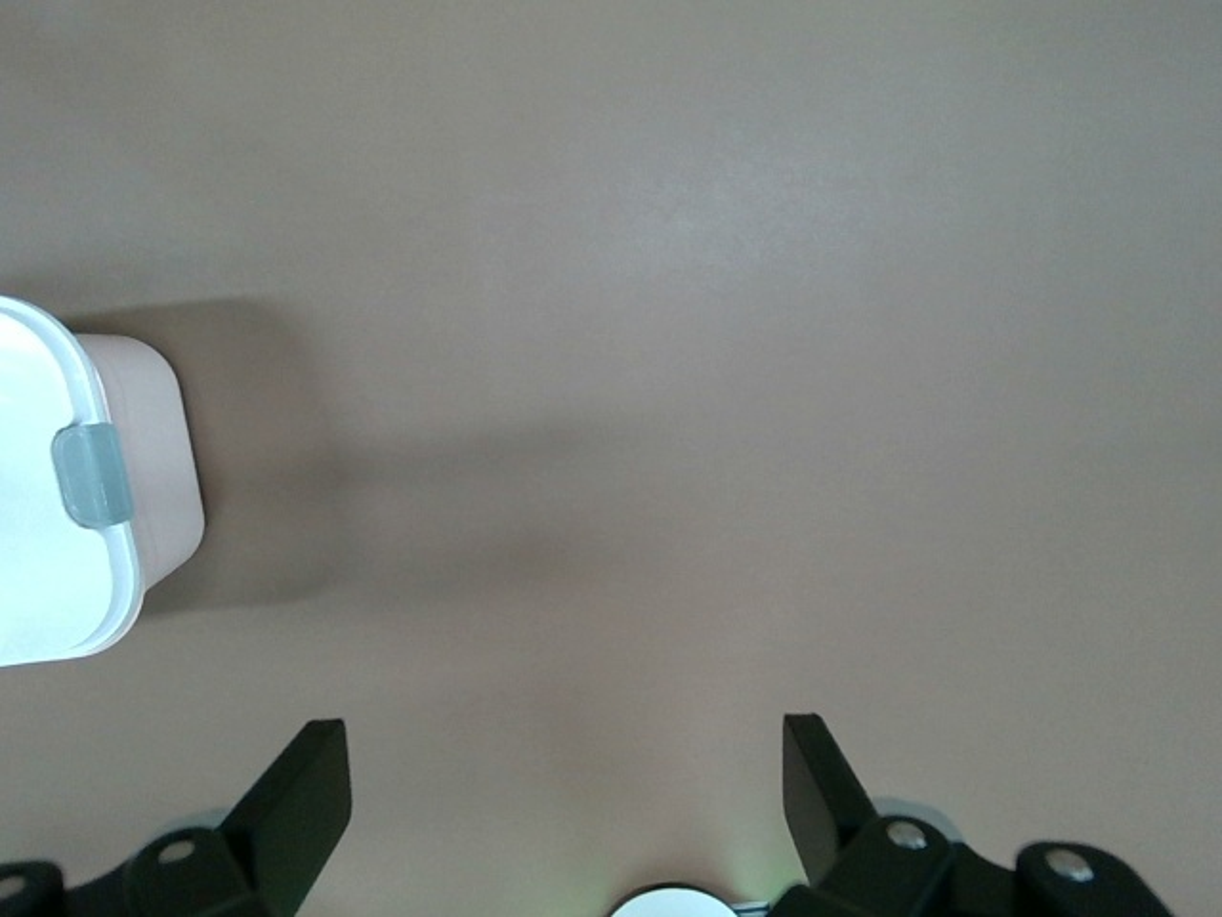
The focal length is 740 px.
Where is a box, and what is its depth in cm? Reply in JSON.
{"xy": [115, 501], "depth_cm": 46.7}
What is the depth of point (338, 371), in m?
0.60
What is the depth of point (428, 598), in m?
0.64
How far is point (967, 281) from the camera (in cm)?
58.1
